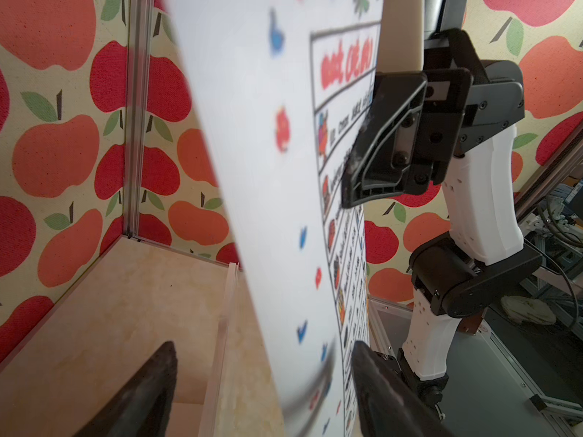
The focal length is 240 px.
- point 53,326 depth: 41.6 centimetres
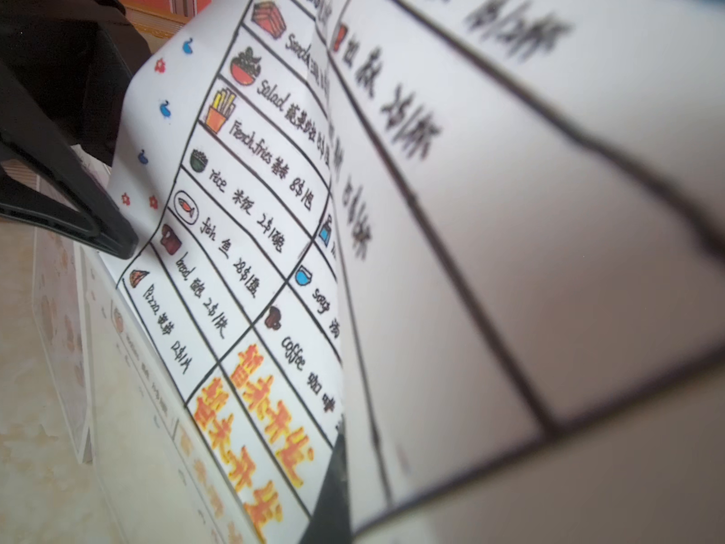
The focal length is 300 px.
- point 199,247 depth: 13.4 centimetres
